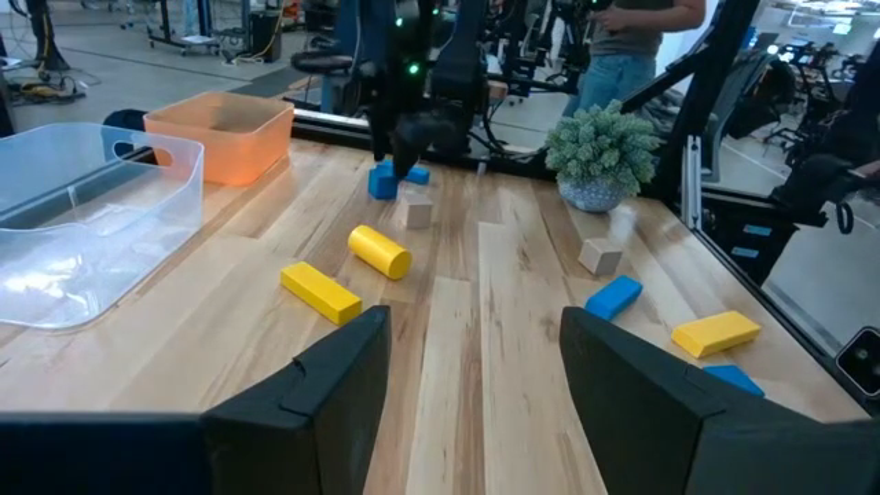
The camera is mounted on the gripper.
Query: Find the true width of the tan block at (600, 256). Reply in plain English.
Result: To fit around the tan block at (600, 256), the fingers should spread 0.041 metres.
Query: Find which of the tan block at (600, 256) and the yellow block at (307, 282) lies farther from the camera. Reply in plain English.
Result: In terms of distance to the camera, between the tan block at (600, 256) and the yellow block at (307, 282) the larger belongs to the tan block.
